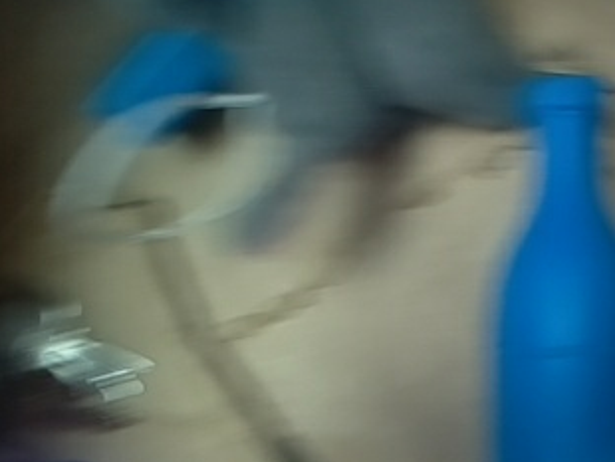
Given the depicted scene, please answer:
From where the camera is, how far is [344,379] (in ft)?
0.526

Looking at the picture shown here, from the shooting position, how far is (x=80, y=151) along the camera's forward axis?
0.183 meters

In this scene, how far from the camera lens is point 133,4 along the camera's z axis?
0.392 feet

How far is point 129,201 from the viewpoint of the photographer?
0.180 meters

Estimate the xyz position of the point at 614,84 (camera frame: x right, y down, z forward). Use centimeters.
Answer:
(7.1, -3.5, 14.8)

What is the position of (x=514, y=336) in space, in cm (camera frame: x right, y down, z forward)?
(4.2, 2.1, 13.1)

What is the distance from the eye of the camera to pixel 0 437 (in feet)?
0.593

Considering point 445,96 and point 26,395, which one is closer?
point 445,96

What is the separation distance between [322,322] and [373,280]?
0.017m

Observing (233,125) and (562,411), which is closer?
(562,411)

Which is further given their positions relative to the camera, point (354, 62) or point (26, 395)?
point (26, 395)

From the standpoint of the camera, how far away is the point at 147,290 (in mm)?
176

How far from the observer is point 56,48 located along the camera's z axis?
17.3 cm

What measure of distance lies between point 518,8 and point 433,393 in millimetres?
95

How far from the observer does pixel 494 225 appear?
155mm

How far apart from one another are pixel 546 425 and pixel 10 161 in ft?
0.499

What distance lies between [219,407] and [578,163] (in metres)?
0.105

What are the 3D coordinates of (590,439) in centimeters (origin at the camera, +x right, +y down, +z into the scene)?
(5.4, 4.0, 12.0)

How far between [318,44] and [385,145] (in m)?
0.042

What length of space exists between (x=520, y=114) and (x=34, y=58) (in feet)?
0.398

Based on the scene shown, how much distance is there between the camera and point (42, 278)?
18.3cm
